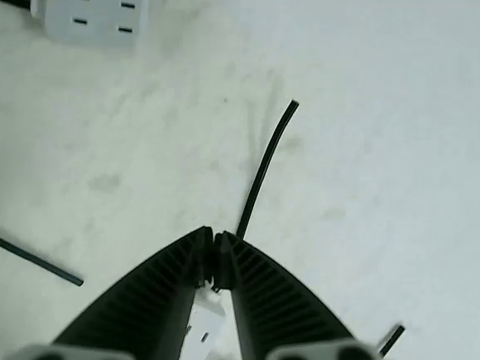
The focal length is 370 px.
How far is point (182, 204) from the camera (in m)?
0.242
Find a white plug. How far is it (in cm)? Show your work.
Pixel: (93, 20)
Endpoints: (42, 21), (146, 21)
Size in pixels = 146 - 42 = 104 px
Physical size ≈ 5.5 cm
Distance = focal length · physical size / size in pixels = 370 · 5.5 / 104 = 19.6 cm
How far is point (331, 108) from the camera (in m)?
0.257
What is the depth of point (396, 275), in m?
0.290
